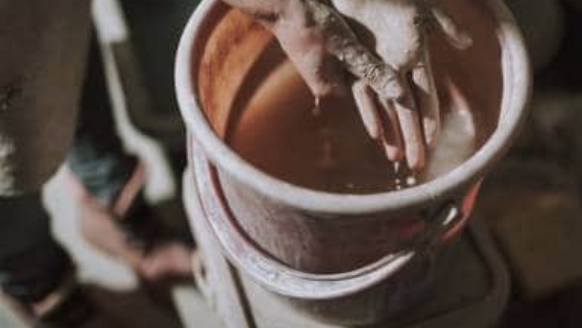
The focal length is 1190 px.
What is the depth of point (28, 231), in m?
1.29
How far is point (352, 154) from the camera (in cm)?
118.8
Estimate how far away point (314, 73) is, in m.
1.02
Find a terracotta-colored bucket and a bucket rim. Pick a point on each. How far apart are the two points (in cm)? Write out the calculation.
Terracotta-colored bucket: pixel (343, 222), depth ≈ 97.9 cm
Bucket rim: pixel (390, 198), depth ≈ 95.8 cm
Difference in the image plane ≈ 4.4 cm
Depth difference = 97.9 − 95.8 = 2.1 cm
Straight-line distance = √(difference in the image plane² + depth difference²) = √(4.4² + 2.1²) = 4.9 cm
